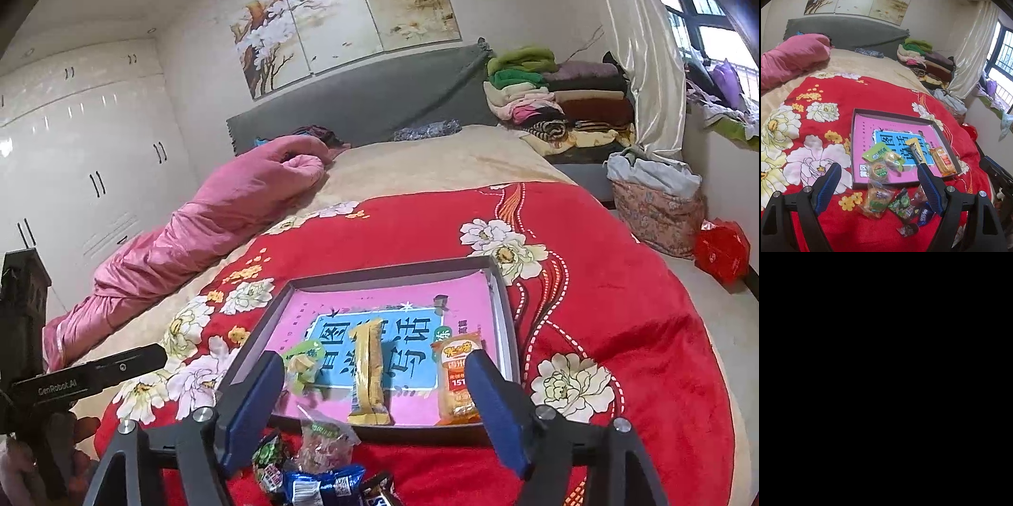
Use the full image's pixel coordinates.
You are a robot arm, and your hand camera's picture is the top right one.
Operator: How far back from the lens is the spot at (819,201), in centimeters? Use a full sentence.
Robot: The spot at (819,201) sits 5.7cm from the camera.
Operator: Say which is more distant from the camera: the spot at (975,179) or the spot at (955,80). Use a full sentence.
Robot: Between the spot at (975,179) and the spot at (955,80), the one lying at greater depth is the spot at (955,80).
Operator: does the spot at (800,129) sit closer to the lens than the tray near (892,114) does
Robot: Yep
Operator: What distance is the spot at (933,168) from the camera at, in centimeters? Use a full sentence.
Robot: The depth at the spot at (933,168) is 30.3cm.
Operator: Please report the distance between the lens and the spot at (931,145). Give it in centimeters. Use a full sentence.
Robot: The depth at the spot at (931,145) is 37.3cm.
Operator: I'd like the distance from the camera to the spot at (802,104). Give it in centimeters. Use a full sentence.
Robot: The estimated depth of the spot at (802,104) from the camera is 30.2cm.
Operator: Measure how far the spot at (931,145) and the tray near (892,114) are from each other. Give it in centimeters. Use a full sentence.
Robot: distance from the spot at (931,145) to the tray near (892,114) is roughly 16.4cm
